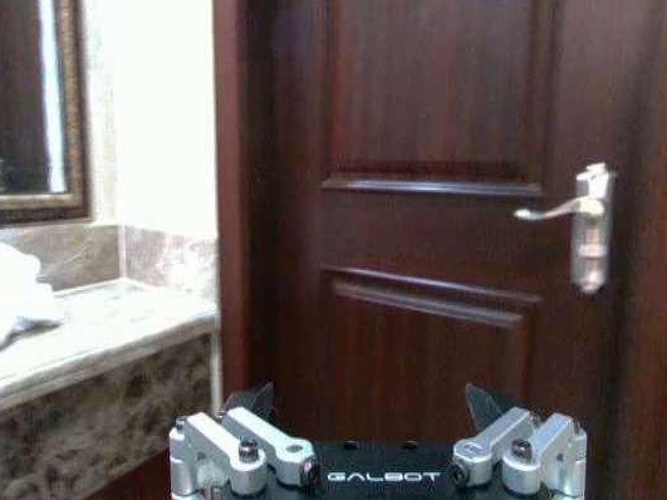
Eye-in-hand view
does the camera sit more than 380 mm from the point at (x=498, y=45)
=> Yes.
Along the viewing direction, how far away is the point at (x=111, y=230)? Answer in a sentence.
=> The distance between the lens and the point at (x=111, y=230) is 1033 mm.
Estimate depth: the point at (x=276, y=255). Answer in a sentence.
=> From where the picture was taken, the point at (x=276, y=255) is about 907 mm away.
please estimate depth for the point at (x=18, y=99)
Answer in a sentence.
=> The point at (x=18, y=99) sits 1476 mm from the camera.
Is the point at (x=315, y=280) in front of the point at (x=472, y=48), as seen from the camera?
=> No.
